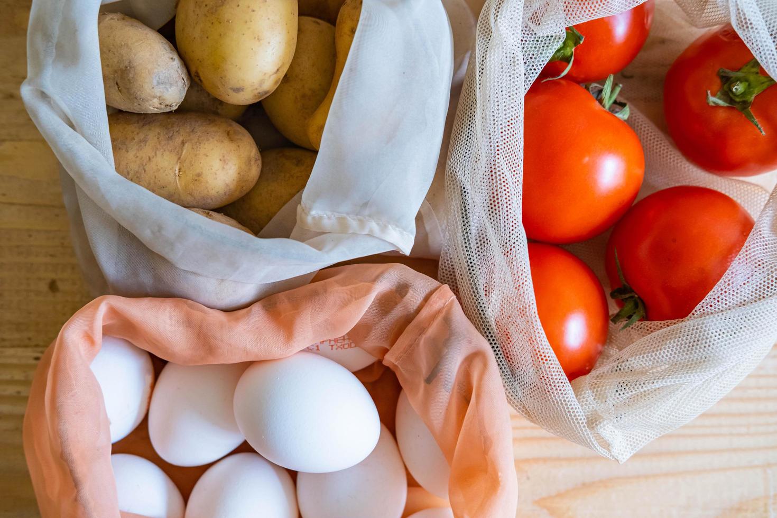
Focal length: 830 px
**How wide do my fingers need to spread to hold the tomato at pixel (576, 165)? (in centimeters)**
About 6.6 cm.

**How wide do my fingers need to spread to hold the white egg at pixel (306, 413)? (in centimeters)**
About 4.4 cm.

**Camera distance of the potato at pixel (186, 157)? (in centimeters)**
It's 32.8 cm away.

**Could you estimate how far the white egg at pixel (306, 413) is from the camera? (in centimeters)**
The camera is 31.7 cm from the white egg at pixel (306, 413).

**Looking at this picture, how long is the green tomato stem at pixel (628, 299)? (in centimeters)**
3.3 cm or so.

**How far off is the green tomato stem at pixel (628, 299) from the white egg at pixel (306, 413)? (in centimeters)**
Just about 15.2 cm.

